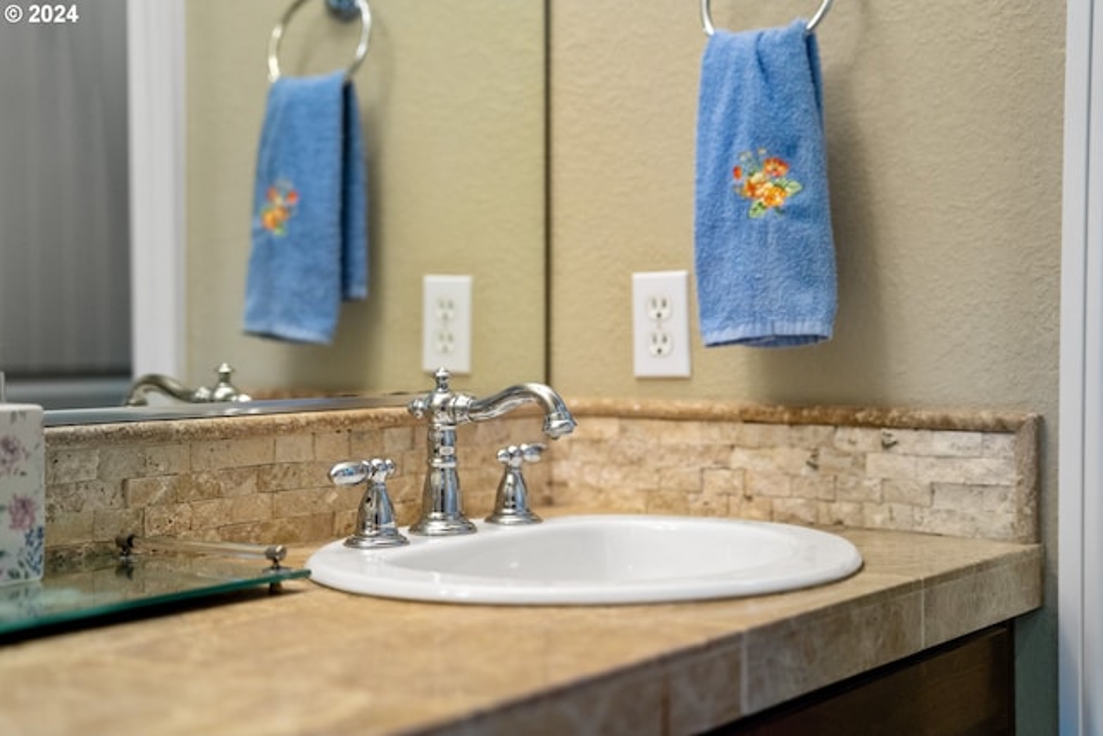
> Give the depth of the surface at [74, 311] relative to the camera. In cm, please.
I'd estimate 184 centimeters.
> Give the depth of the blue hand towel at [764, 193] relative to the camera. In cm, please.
I'd estimate 207 centimeters.
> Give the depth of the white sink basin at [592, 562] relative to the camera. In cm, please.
I'd estimate 209 centimeters.
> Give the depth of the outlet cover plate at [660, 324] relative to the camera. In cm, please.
I'd estimate 225 centimeters.
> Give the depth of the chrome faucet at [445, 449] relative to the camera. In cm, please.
I'd estimate 201 centimeters.
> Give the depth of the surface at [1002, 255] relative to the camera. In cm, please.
I'd estimate 202 centimeters.
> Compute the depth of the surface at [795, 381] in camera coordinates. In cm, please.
216 centimeters.
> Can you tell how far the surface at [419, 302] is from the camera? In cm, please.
That's 225 centimeters.
